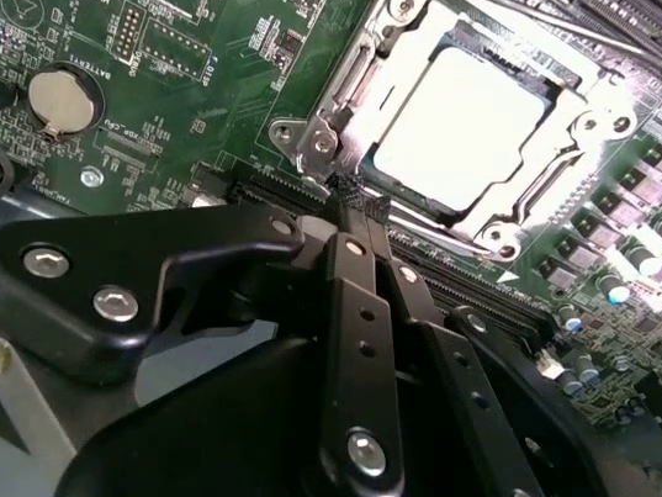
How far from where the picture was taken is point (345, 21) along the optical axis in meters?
0.143

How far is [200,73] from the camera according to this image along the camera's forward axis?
0.150 m

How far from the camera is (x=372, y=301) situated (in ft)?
0.324

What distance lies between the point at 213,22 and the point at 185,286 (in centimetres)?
9.0

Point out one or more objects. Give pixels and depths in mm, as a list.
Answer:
- cpu cover (586, 115): 151 mm

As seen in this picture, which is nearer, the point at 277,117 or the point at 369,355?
the point at 369,355

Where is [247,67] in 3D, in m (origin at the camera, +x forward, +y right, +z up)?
(0.149, -0.026, 0.056)

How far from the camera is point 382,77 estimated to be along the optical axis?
5.69 inches

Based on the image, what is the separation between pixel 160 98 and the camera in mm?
154

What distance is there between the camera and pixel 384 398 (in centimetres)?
7.3

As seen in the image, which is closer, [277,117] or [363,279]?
[363,279]

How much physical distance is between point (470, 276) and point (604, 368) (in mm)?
84

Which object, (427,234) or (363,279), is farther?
(427,234)

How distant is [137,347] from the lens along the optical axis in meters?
0.068

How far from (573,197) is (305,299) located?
0.114 meters

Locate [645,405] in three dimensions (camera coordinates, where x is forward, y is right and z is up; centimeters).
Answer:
(22.4, 14.2, -7.1)

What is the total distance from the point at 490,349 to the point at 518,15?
96mm

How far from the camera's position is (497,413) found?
8.3cm
